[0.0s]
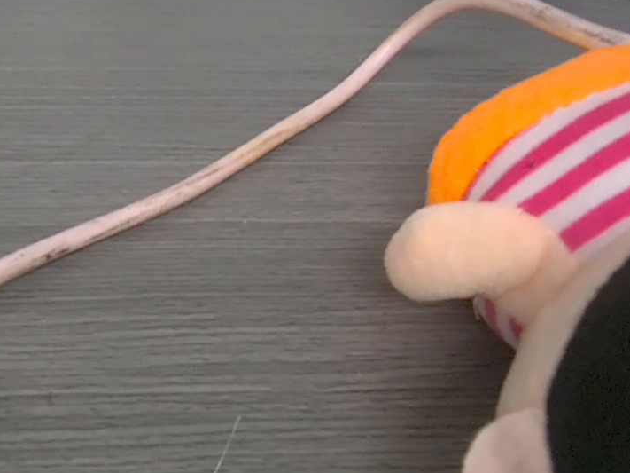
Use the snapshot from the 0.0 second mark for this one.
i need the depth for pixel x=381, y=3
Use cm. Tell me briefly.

That's 35.1 cm.

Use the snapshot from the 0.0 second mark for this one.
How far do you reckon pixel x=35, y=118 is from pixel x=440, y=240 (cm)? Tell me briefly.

17.0 cm

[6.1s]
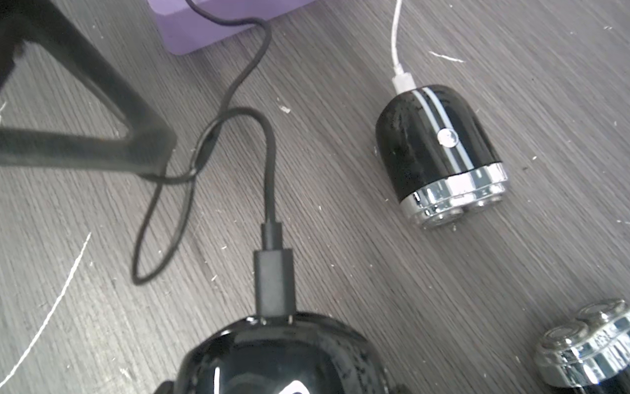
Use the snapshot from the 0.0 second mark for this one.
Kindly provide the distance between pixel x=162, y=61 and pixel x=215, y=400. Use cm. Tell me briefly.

approx 16.9 cm

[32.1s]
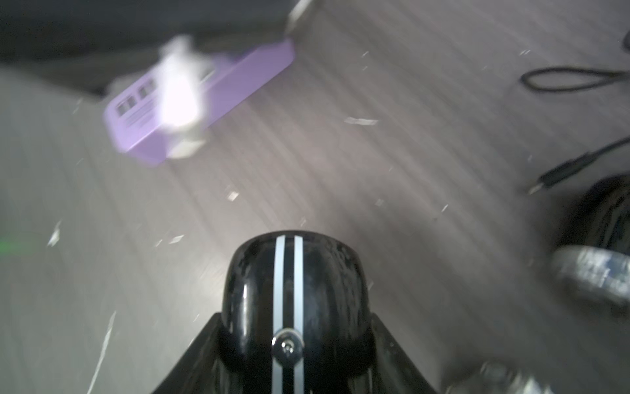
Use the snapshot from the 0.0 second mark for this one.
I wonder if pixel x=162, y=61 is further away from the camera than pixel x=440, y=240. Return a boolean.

true

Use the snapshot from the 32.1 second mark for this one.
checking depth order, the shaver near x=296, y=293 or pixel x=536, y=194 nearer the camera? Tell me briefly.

It's the shaver near x=296, y=293.

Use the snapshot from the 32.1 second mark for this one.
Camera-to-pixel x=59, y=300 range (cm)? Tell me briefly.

Roughly 19.0 cm.

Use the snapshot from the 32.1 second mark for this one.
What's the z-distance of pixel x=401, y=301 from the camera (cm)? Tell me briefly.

That's 14.3 cm.

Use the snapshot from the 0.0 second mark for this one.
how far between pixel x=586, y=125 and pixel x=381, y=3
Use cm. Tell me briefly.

Around 20.3 cm, point to point.

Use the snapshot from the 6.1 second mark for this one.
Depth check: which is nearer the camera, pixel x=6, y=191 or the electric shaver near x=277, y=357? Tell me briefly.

That would be the electric shaver near x=277, y=357.

